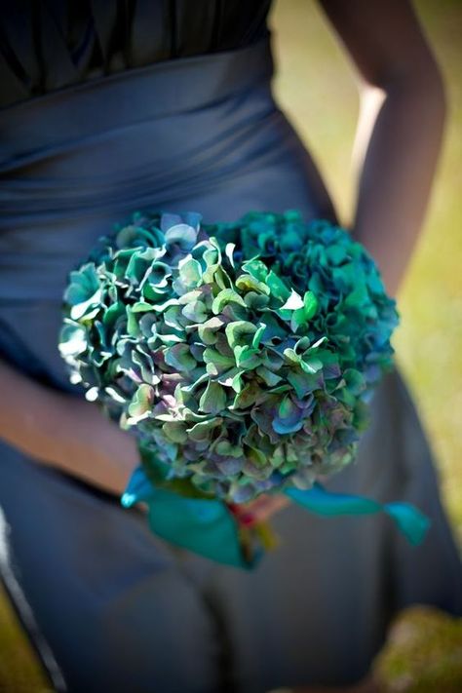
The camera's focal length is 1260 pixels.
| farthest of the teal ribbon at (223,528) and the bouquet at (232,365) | the teal ribbon |
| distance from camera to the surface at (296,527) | 969 millimetres |
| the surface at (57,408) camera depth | 831 millimetres |
